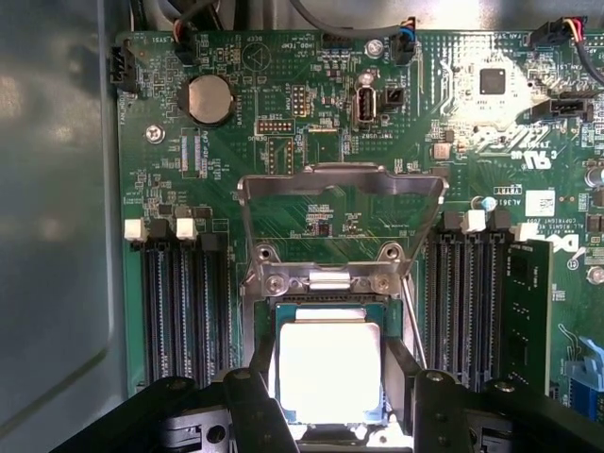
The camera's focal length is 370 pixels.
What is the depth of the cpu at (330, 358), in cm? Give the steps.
True size ≈ 4.3 cm
Edges: (330, 323), (330, 423)
Apparent size = 423 - 323 = 100 px
Depth = focal length * true size / apparent size = 370 * 4.3 / 100 = 15.9 cm
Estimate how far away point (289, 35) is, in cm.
15.9
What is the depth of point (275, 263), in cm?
14.7
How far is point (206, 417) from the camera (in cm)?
9.1
